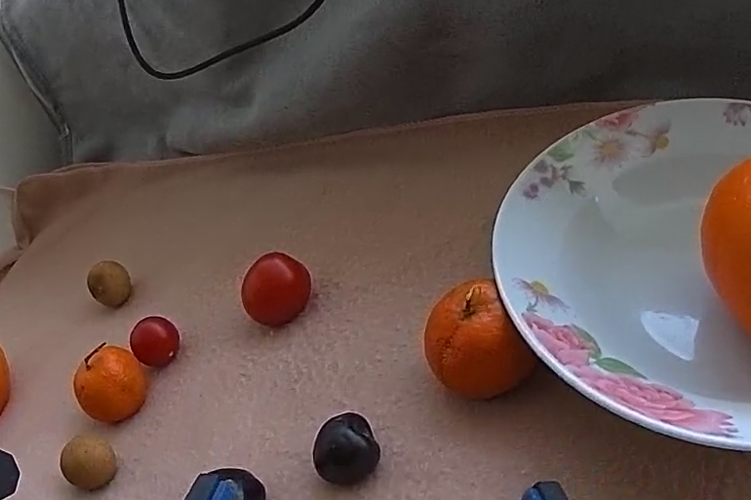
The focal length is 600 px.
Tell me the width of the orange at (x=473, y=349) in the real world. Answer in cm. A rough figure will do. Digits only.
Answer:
3
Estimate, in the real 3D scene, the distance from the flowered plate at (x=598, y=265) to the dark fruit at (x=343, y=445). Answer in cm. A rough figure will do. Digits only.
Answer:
12
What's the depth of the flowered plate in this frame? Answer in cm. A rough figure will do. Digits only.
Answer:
22
